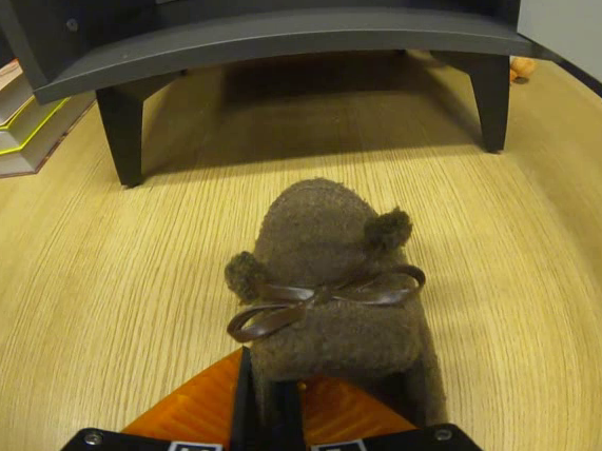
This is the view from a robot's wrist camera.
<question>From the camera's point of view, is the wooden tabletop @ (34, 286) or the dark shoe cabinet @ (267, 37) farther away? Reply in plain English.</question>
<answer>The wooden tabletop is further.</answer>
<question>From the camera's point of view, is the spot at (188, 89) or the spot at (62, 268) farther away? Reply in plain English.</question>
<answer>The spot at (188, 89) is further.</answer>
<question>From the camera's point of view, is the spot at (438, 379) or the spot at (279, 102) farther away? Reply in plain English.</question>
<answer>The spot at (279, 102) is further.</answer>
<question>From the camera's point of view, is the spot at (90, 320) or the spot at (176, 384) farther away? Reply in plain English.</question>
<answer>The spot at (90, 320) is further.</answer>
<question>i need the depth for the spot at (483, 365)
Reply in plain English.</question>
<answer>About 151 millimetres from the camera.</answer>
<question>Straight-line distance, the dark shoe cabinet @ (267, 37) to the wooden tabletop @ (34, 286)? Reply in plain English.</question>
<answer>Straight line: 247 millimetres.</answer>
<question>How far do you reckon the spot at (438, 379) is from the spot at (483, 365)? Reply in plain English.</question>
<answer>It comes to 28 millimetres.</answer>
